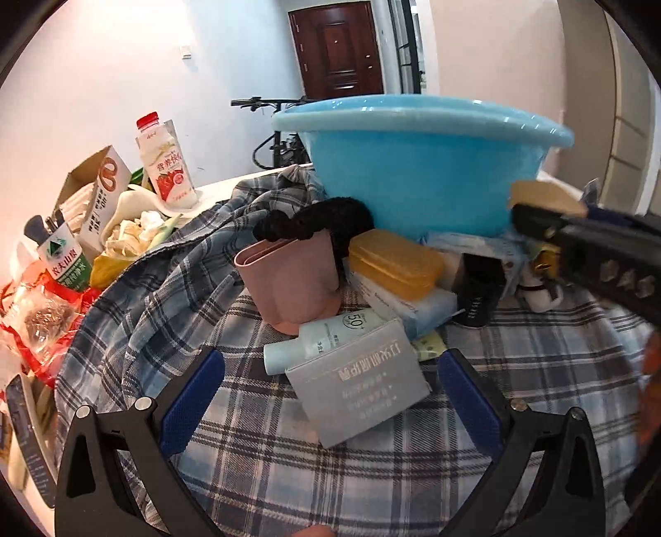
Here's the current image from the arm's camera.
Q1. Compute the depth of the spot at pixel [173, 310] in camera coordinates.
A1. 17.1 cm.

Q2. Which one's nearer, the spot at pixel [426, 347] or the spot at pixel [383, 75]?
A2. The spot at pixel [426, 347].

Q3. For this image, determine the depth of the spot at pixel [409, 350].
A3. 11.9 cm.

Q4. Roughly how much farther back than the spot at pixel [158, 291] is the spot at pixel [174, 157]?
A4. 16.3 cm.

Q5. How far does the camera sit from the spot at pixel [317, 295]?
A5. 16.8 cm.

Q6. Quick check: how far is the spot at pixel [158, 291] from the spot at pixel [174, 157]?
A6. 28.9 cm.

